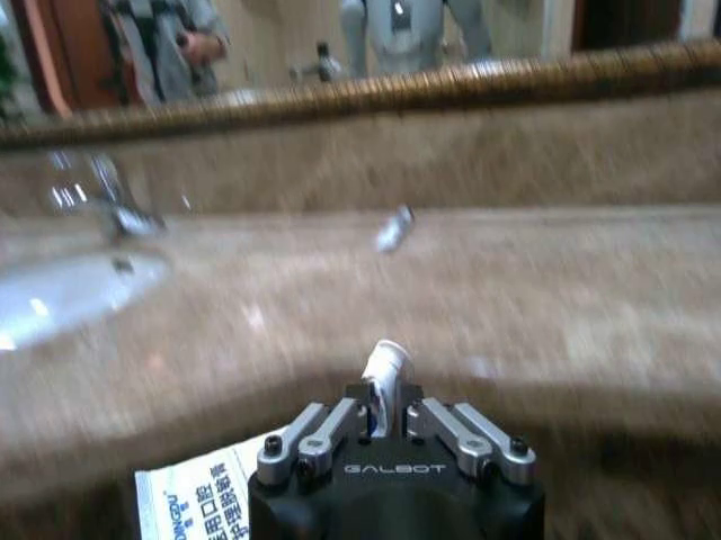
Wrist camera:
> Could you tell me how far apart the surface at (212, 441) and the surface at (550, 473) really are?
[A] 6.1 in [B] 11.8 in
[B] 11.8 in
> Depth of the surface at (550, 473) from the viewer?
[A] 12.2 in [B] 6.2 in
[A] 12.2 in
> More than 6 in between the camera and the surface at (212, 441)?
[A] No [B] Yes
[B] Yes
